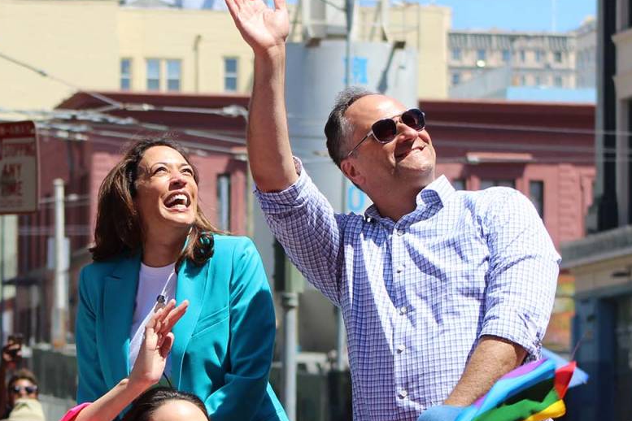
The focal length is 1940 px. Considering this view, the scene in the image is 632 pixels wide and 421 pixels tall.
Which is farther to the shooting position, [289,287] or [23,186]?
[289,287]

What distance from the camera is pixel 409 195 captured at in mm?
5831

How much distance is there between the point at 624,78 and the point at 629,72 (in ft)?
1.00

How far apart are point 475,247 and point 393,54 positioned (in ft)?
81.1

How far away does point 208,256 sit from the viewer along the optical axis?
5.94m

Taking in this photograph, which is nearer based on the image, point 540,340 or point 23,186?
point 540,340

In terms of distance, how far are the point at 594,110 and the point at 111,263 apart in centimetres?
6176

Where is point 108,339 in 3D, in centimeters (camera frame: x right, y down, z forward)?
(-64, 40, 596)

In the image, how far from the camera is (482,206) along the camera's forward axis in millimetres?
5806

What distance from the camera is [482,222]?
5.77 m

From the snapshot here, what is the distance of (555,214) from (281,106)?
63939 millimetres

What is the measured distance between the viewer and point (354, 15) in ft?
104

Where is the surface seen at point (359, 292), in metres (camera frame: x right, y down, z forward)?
(0.13, 0.25, 5.79)

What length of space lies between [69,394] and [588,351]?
1356cm

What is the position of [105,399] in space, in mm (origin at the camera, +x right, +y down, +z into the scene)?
(-561, 504, 5152)

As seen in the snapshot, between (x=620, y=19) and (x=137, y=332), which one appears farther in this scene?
(x=620, y=19)

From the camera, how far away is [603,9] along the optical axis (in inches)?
1745

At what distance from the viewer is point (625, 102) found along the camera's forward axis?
43099 mm

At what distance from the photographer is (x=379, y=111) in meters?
5.79

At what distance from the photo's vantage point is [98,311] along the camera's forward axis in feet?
19.8

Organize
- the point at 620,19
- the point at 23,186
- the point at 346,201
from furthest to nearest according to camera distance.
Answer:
the point at 620,19
the point at 346,201
the point at 23,186

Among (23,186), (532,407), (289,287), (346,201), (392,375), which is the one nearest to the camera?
(532,407)

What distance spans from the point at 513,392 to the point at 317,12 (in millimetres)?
28101
